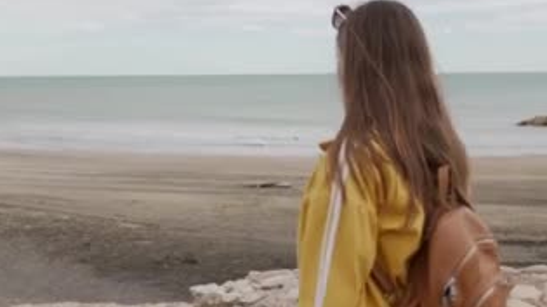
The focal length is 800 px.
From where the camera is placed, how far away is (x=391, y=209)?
2.30 m

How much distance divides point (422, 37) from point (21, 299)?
32.2 feet

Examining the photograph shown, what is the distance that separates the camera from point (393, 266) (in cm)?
236

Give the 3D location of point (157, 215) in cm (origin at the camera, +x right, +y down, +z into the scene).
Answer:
(-244, 131, 1662)

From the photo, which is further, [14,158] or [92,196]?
[14,158]

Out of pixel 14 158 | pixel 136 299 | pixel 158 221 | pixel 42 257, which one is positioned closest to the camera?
pixel 136 299

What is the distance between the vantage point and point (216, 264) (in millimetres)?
12734

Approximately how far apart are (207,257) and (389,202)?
11.1 meters

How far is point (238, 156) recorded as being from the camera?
3116 centimetres

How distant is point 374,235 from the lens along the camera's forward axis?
2.26 meters

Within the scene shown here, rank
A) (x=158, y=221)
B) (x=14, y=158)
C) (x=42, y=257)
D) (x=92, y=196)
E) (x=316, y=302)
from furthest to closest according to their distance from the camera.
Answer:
1. (x=14, y=158)
2. (x=92, y=196)
3. (x=158, y=221)
4. (x=42, y=257)
5. (x=316, y=302)

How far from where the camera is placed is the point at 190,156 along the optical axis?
102ft

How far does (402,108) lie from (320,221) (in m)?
0.41

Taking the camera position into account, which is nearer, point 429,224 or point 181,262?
point 429,224

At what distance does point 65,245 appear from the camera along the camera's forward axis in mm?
13956

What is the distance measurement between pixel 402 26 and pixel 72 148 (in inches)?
1375

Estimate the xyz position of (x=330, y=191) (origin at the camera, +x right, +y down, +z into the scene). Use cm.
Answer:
(16, 11, 226)

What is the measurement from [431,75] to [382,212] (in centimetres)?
45

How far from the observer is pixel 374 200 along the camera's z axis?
228 centimetres

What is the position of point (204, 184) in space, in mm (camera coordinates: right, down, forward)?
(-1885, 848, 21565)

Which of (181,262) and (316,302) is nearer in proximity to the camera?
(316,302)

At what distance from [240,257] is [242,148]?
23990 millimetres

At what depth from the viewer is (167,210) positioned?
17.2 meters
